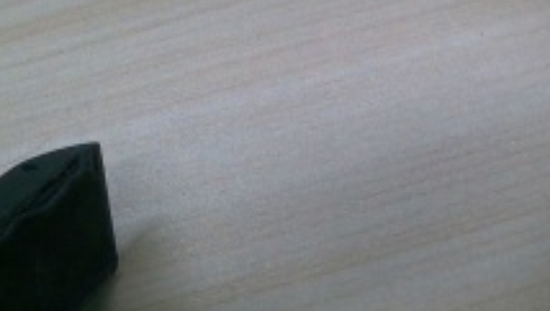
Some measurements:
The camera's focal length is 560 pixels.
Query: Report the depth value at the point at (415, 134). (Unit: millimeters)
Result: Somewhere near 108 millimeters.
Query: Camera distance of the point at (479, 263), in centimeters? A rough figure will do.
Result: The point at (479, 263) sits about 10 centimeters away.
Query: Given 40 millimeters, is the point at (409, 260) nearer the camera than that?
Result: no
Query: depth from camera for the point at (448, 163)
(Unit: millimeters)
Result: Depth: 105 millimeters.
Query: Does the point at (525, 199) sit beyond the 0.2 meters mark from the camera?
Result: no
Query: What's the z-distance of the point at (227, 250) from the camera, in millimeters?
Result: 102 millimeters or so.
